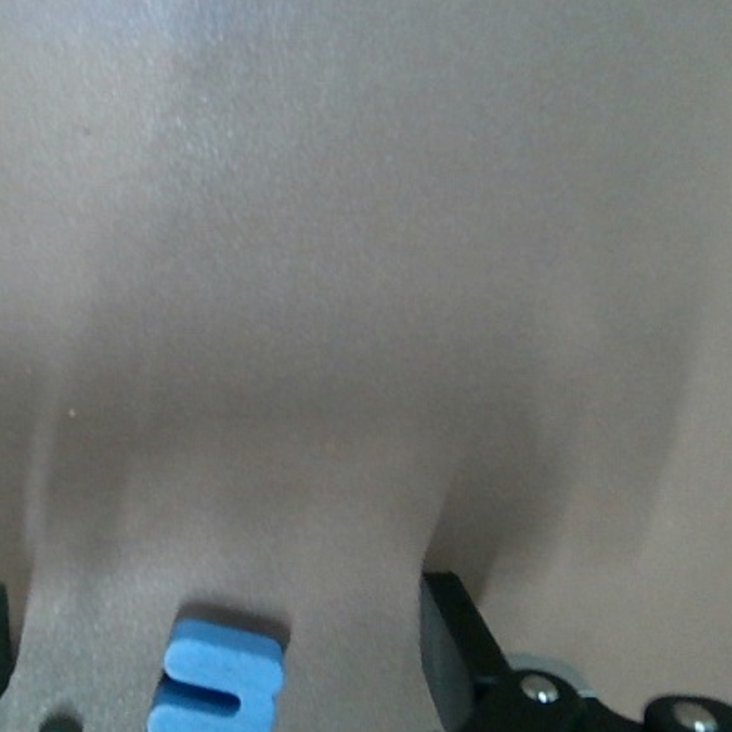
how much do we shift the wrist sideways to center the fingers on the blue letter at 218,694
Report lengths in centimeters. -> Right 0.2 centimetres
What distance is the blue letter at 218,694 from the camera at in centimeters? -> 14.3 centimetres
wrist view, how much up or down to line the jaws with the blue letter at 218,694 in centimeters? -> Down 1.3 centimetres
